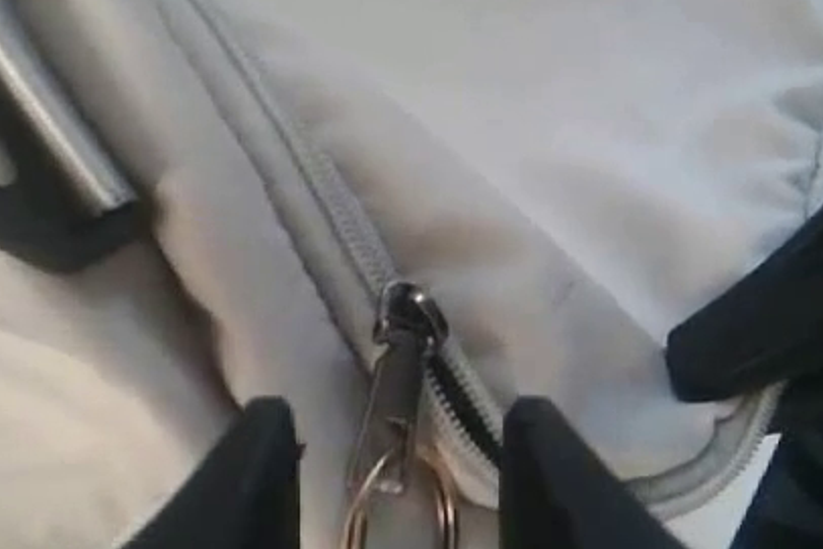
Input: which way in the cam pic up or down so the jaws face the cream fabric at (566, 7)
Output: Up
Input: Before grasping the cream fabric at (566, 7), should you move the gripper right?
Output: Yes
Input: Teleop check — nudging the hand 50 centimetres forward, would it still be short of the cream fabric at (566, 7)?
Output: No
